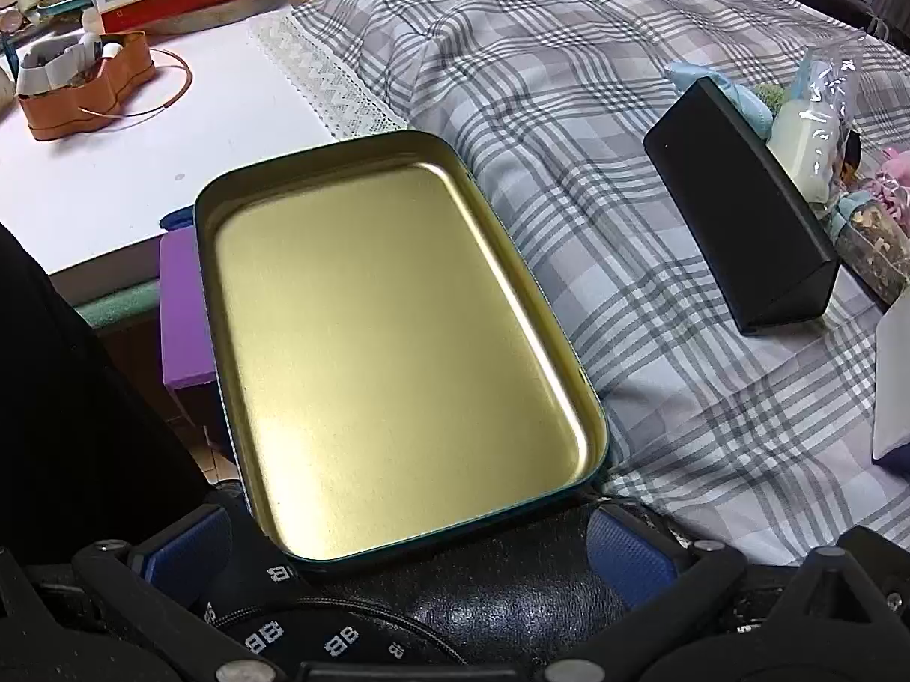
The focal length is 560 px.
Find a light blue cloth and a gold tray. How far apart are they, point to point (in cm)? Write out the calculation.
Light blue cloth: at (679, 72), depth ~ 32.6 cm
Gold tray: at (405, 390), depth ~ 33.2 cm
Difference in the image plane ~ 30.1 cm
Depth difference = 33.2 - 32.6 = 0.6 cm
Straight-line distance = sqrt(difference in the image plane**2 + depth difference**2) = sqrt(30.1**2 + 0.6**2) = 30.1 cm
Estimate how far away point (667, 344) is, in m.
0.29
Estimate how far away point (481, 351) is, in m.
0.34
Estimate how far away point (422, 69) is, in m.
0.42
